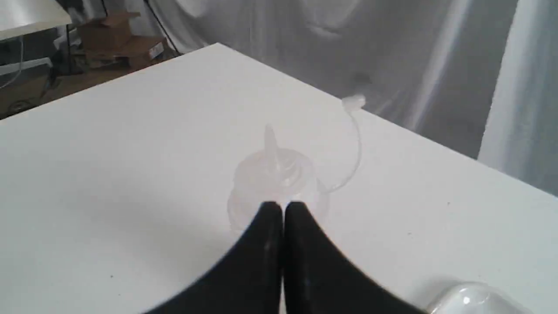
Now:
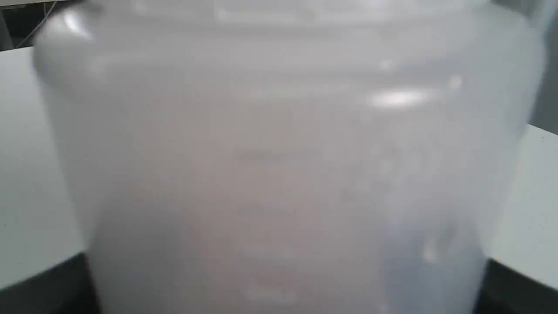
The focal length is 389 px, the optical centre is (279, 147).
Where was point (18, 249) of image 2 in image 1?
[144, 251]
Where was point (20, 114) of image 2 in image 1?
[96, 166]
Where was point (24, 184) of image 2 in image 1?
[127, 215]
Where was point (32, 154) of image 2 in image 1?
[121, 195]
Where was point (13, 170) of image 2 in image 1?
[116, 207]
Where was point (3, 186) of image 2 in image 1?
[116, 218]
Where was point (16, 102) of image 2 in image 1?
[88, 156]
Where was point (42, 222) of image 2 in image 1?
[148, 235]
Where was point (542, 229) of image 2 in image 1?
[404, 205]
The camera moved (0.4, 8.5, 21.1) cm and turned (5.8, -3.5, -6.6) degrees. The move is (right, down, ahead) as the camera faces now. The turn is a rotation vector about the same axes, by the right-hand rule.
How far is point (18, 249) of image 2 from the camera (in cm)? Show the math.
Match in image 1: (144, 251)
Lens distortion: small
Without the rotation = (144, 251) rotated by (-5.8, 3.5, 6.6) degrees = (153, 277)
Disparity in x = 153 - 18 = 135 px
Pixels from centre = 153 - 279 = -126 px
Depth = (focal length * move right - pixels from centre * move ahead) / disparity = (389 * 0.4 - (-126) * 21.1) / 135 = (155.6 - (-2658.6)) / 135 = 2814.2 / 135 = 20.8 cm
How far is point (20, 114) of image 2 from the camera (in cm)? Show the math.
Match in image 1: (96, 166)
Lens distortion: small
Without the rotation = (96, 166) rotated by (-5.8, 3.5, 6.6) degrees = (120, 185)
Disparity in x = 120 - 20 = 100 px
Pixels from centre = 120 - 279 = -159 px
Depth = (focal length * move right - pixels from centre * move ahead) / disparity = (389 * 0.4 - (-159) * 21.1) / 100 = (155.6 - (-3354.9)) / 100 = 3510.5 / 100 = 35.1 cm
